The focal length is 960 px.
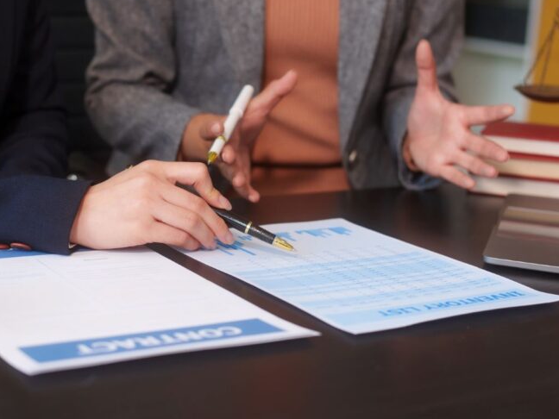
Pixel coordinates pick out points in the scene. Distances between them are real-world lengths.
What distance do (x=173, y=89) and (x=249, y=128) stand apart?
36cm

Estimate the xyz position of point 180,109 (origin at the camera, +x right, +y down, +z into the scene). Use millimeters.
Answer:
(-143, -146, 1384)

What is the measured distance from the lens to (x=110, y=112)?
145 centimetres

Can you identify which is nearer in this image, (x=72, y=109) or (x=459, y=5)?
(x=459, y=5)

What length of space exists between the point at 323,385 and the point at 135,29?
954 millimetres

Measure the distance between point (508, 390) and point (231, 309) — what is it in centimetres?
22

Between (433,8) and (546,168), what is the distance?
0.43 meters

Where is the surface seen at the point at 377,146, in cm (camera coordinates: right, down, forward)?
(16, -10, 160)

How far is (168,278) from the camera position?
83 cm

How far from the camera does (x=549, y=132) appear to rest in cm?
133

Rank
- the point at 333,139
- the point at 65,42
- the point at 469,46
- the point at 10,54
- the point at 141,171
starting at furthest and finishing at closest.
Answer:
the point at 469,46, the point at 65,42, the point at 333,139, the point at 10,54, the point at 141,171

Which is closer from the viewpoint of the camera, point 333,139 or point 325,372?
point 325,372

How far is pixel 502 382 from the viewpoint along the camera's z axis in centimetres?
68

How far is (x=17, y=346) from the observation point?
25.8 inches

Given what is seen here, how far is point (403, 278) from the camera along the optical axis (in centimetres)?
89

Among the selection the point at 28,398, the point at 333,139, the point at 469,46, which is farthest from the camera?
the point at 469,46

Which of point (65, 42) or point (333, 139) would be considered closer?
point (333, 139)

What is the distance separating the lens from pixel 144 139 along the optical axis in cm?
141

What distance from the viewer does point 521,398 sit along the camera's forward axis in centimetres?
65

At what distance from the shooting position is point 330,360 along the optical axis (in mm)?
691

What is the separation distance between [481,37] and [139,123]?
2328mm

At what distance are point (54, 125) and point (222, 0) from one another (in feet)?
1.06

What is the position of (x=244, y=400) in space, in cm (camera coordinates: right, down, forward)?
(-2, 12, 61)
